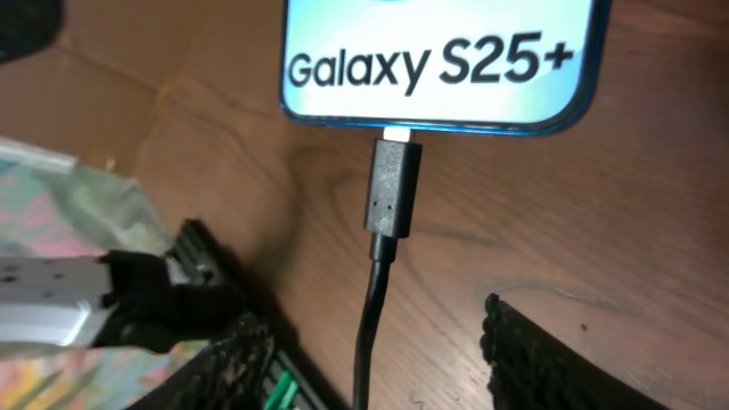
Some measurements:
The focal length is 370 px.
For the phone at column 459, row 66, what's the left/right correction for the gripper? Write numbers in words. -> Two centimetres to the right.
Approach-axis distance from fingertips to the phone at column 459, row 66, please. Write numbers in words. -> One centimetre.
Up or down in my own frame, to aim at the phone at column 459, row 66? -> Up.
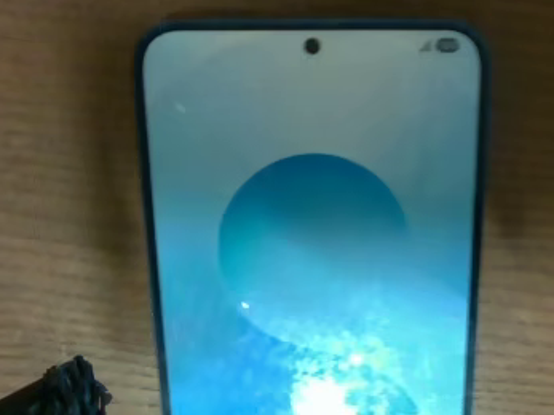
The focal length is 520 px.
Approach-axis distance from fingertips to the phone at column 315, row 117, please. Write numbers in words. -> Four centimetres.
Up or down in my own frame, to aim at the phone at column 315, row 117? -> Up.
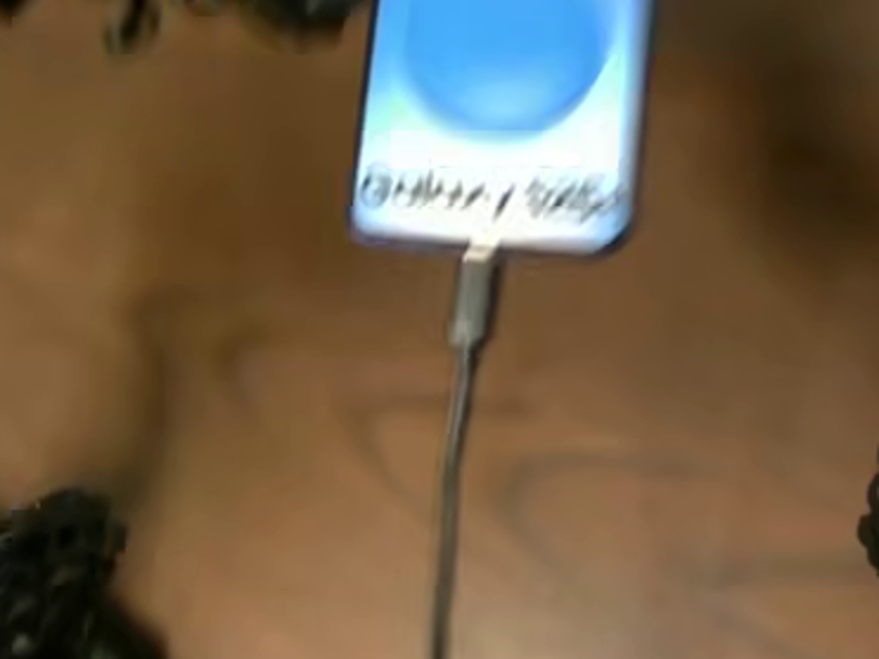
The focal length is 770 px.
Approach-axis distance from fingertips to the phone at column 510, row 20, please. Write numbers in words. -> Fourteen centimetres.
Up or down in my own frame, to aim at the phone at column 510, row 20? -> Up.
